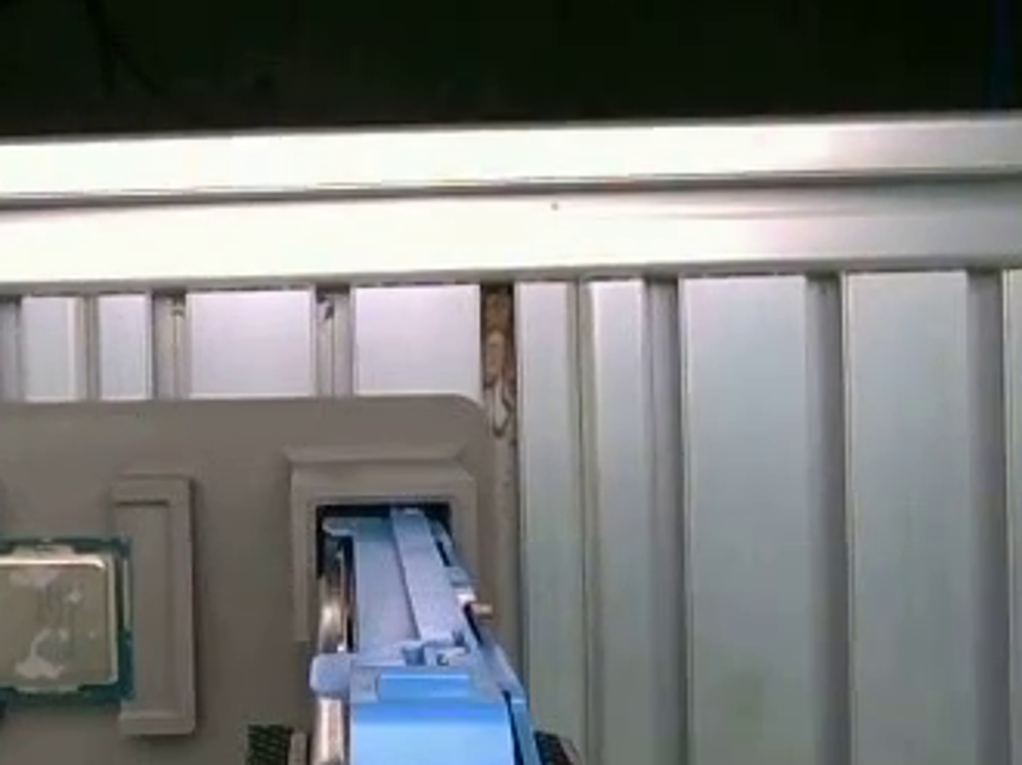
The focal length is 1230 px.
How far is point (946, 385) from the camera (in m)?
0.300
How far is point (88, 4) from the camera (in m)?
1.135
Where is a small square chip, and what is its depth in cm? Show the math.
Location: (54, 636)
Endpoints: (49, 540), (49, 695)
Size in pixels = 695 - 540 = 155 px
Actual size ≈ 3.5 cm
Distance = focal length * actual size / size in pixels = 1230 * 3.5 / 155 = 27.8 cm
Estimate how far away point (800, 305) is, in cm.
30.0
